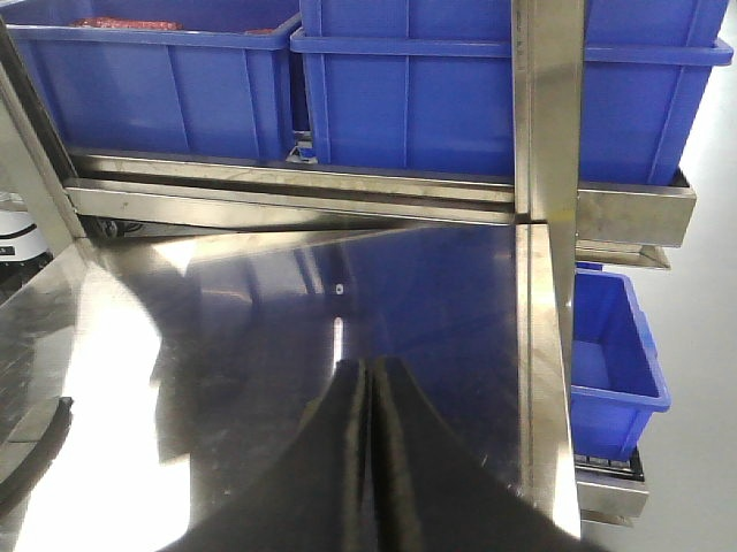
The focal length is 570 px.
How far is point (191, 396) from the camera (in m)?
0.48
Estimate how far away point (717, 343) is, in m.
1.49
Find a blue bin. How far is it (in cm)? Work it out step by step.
Position in the image: (617, 380)
Opposite edges: (618, 459), (624, 276)
Size in pixels = sqrt((624 - 618)^2 + (459 - 276)^2) = 183 px
Physical size: about 37.2 cm
Depth = focal length * physical size / size in pixels = 570 * 37.2 / 183 = 115.9 cm
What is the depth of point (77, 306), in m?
0.63
